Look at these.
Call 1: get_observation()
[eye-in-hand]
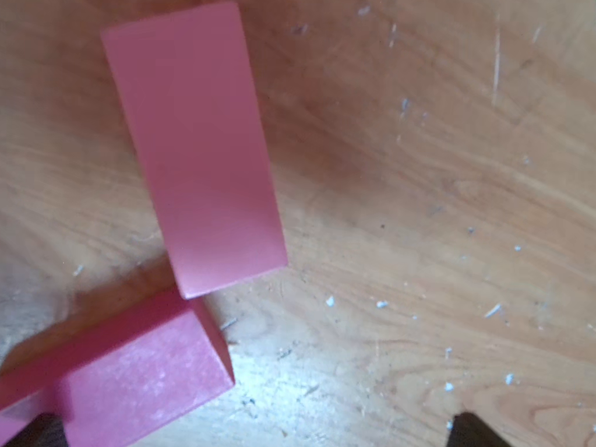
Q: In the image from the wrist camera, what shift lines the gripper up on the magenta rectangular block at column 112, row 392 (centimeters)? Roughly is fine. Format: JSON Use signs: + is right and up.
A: {"right_cm": -4, "up_cm": 0}
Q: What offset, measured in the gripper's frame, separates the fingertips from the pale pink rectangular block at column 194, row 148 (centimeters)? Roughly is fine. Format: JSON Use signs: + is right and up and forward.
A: {"right_cm": -1, "up_cm": 6, "forward_cm": 2}
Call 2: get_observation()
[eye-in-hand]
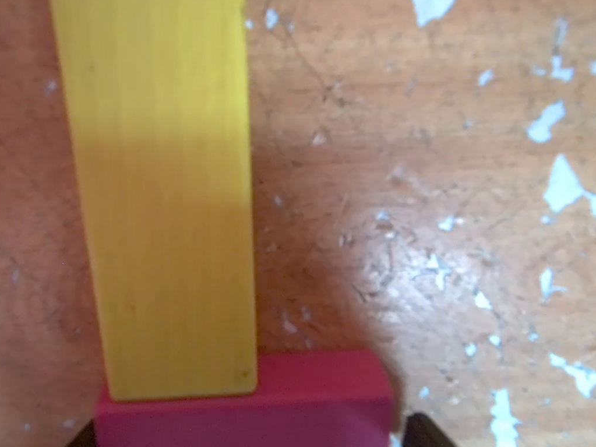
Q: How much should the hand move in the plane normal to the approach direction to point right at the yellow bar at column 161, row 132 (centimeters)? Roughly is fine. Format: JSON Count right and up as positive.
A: {"right_cm": -2, "up_cm": 7}
